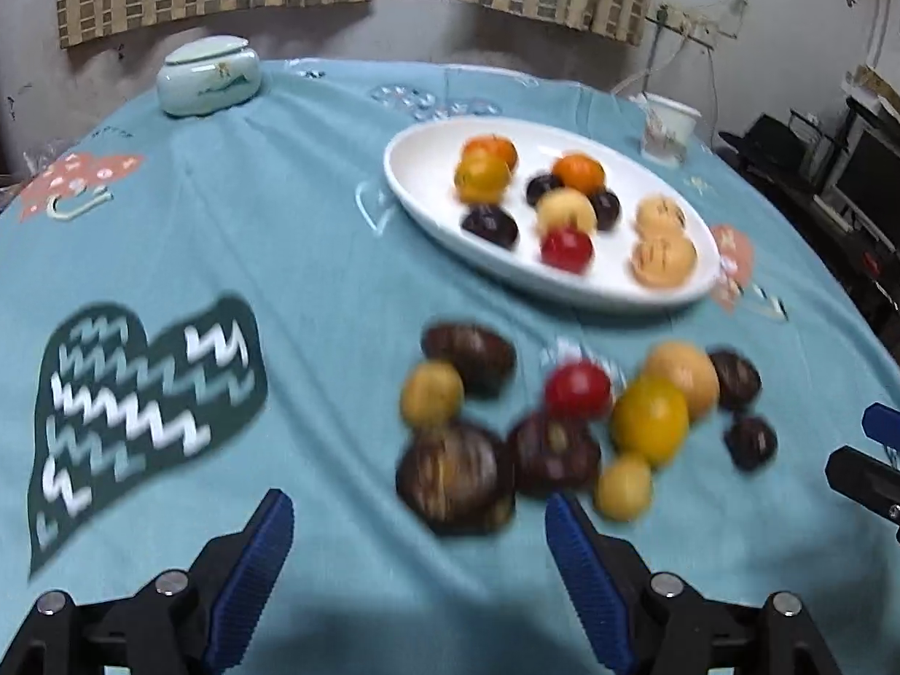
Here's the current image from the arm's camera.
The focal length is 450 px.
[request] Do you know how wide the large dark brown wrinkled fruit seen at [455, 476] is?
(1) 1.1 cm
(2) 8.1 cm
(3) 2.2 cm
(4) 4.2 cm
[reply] (4) 4.2 cm
